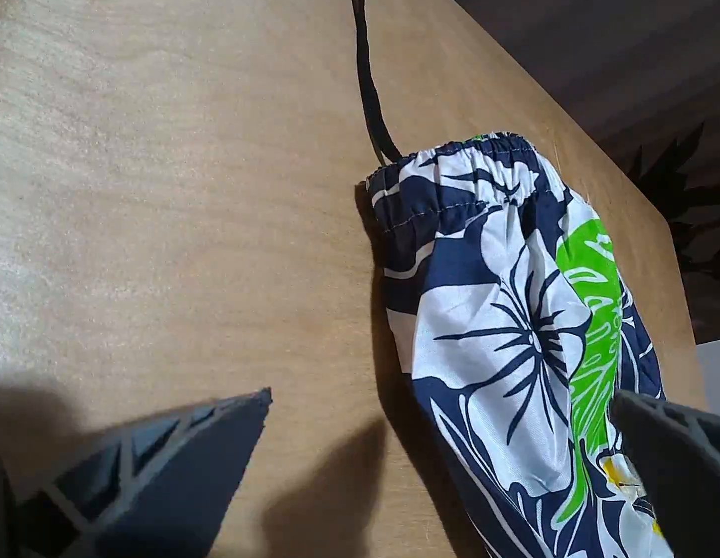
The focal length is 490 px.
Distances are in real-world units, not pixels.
Query: Please compute the straight-line distance between point x=335, y=117 and point x=226, y=502. Roughly is fine.
Result: 19 centimeters
Query: How far is point x=335, y=117 from where the picture was taken? Roughly is fine.
Result: 24 centimeters
Query: I'd like the distance from the camera to point x=342, y=213. Roughly is fine.
Result: 22 centimeters
